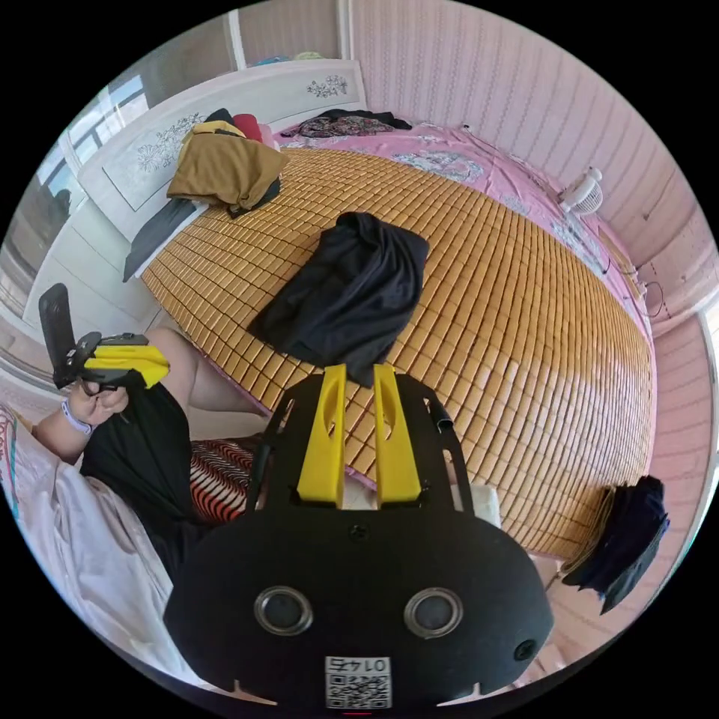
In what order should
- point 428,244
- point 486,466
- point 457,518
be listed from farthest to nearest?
point 428,244
point 486,466
point 457,518

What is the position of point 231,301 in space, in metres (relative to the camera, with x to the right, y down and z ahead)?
(-0.237, -0.119, 0.330)

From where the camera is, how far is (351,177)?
0.447m

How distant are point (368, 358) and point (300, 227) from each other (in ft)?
1.089

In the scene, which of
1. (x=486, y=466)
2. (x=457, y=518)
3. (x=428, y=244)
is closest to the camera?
(x=457, y=518)

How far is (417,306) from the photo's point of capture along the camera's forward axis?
322 mm

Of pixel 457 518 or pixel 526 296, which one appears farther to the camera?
pixel 526 296

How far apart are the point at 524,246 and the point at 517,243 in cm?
2.3

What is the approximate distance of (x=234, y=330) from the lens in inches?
12.38

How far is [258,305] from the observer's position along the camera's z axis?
32.5 centimetres

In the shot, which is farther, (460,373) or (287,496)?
(460,373)

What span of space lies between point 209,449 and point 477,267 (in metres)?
0.665

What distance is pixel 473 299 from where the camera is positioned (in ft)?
1.066

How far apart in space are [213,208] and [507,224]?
84.2cm

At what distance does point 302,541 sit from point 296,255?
421 mm

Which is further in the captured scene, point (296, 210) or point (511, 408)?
point (296, 210)

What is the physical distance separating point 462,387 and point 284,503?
284 millimetres

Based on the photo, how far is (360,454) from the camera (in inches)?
10.27

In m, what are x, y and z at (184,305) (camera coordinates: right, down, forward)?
(-0.368, -0.126, 0.335)

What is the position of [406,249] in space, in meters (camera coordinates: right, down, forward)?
(0.079, -0.205, 0.329)

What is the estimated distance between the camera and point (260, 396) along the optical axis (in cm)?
28.6

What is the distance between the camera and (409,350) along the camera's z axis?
299 millimetres

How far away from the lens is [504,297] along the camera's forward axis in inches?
12.82
